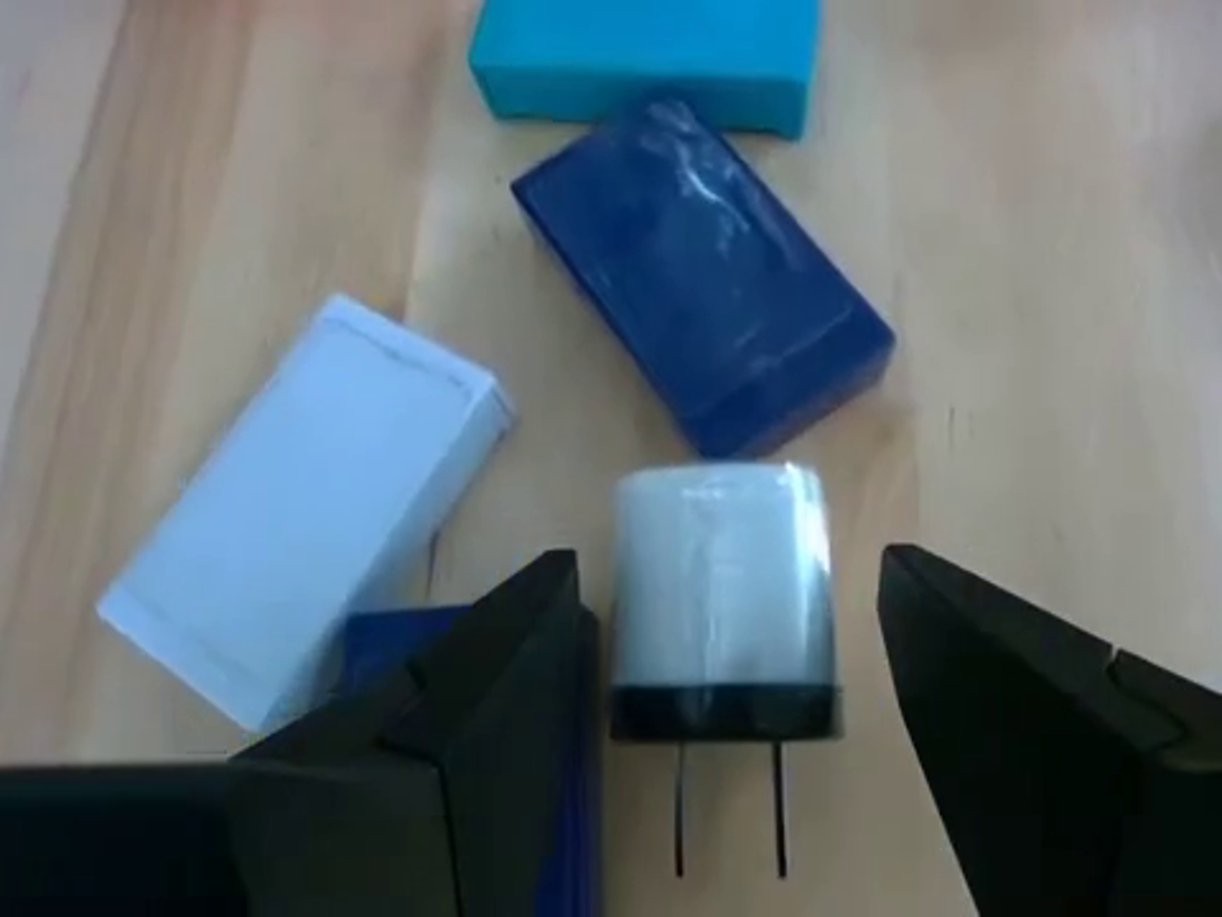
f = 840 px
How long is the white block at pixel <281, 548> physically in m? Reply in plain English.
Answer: A ruler laid along the white block at pixel <281, 548> would read about 0.061 m.
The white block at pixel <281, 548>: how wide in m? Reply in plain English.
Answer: In reality, the white block at pixel <281, 548> is 0.035 m wide.
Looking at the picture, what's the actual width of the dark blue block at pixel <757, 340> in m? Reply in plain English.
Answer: The dark blue block at pixel <757, 340> is approximately 0.033 m in width.
